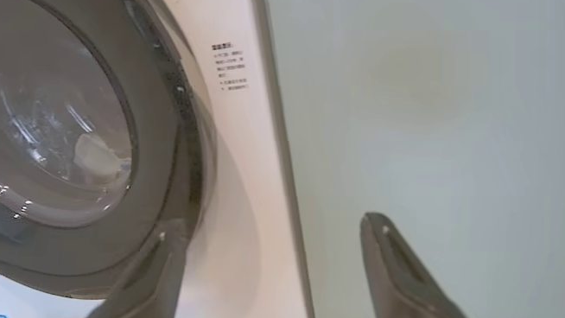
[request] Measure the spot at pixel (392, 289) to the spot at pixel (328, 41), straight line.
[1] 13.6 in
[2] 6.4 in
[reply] 1
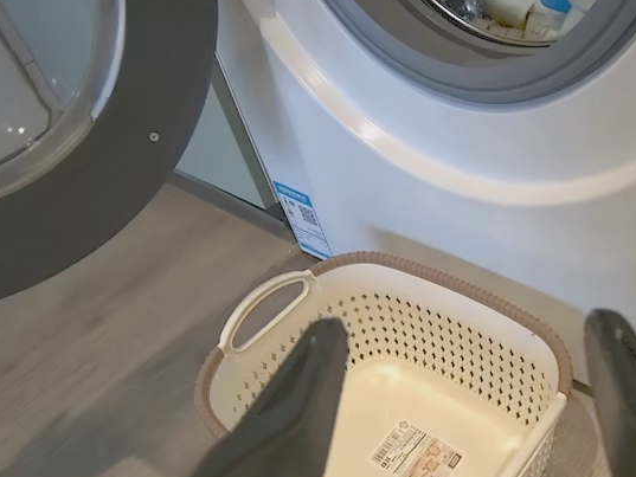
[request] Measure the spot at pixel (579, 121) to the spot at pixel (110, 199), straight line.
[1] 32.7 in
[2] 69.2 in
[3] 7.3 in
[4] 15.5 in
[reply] 4
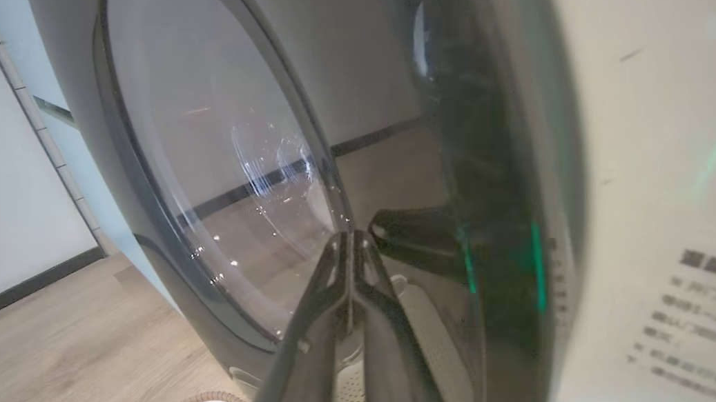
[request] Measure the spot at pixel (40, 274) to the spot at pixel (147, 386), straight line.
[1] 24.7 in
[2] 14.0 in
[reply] 1
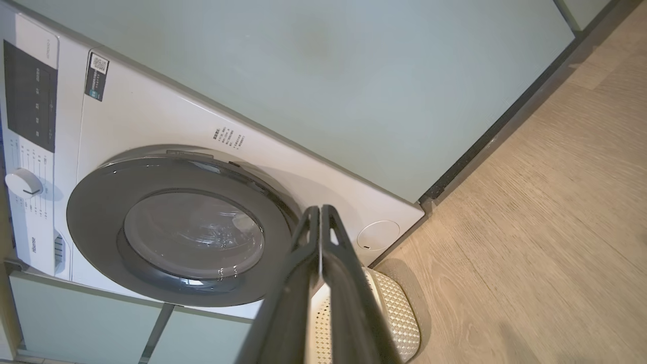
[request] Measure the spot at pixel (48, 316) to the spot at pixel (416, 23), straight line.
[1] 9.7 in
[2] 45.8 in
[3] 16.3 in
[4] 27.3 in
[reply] 2
